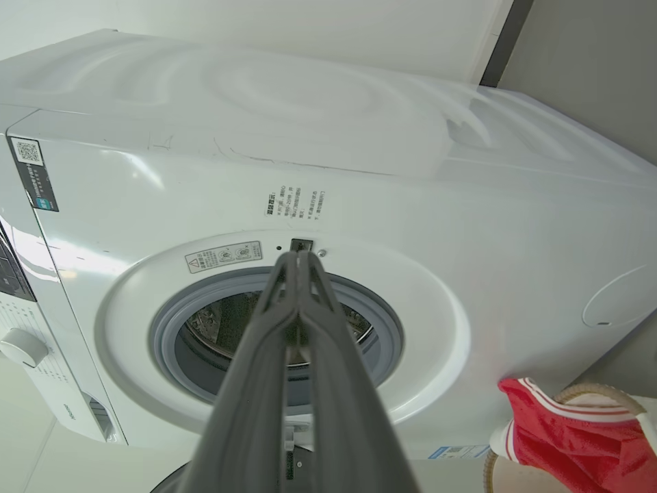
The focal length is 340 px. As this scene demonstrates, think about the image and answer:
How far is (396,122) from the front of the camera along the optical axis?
0.412 meters

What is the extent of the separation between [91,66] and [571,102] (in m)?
0.774

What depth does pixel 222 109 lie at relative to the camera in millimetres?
338

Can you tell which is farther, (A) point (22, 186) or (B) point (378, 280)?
(B) point (378, 280)

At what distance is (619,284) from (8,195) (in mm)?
627

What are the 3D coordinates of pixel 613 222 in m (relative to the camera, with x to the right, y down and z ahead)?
(0.274, -0.023, 0.345)

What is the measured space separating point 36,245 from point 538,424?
61.0 cm

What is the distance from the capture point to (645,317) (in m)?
0.461

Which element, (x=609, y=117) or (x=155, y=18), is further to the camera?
(x=155, y=18)

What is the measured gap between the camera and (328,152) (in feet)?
0.975

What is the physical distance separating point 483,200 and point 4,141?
1.291 ft

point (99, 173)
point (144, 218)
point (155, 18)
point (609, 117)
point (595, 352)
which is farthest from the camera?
point (155, 18)

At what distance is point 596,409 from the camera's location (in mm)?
425

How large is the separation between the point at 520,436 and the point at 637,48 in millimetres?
591

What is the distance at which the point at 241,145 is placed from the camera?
0.276 m

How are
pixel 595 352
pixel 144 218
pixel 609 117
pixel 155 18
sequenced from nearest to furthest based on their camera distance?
pixel 144 218
pixel 595 352
pixel 609 117
pixel 155 18

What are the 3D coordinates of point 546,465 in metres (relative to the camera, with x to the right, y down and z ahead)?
(0.282, 0.285, 0.456)

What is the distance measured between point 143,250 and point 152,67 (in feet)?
0.900

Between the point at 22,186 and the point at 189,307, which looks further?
the point at 189,307

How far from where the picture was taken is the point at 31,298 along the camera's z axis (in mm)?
337

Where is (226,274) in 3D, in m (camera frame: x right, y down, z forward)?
(-0.112, 0.030, 0.360)

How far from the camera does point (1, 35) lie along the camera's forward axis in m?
0.613

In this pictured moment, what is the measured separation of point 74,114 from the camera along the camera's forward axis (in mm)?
264
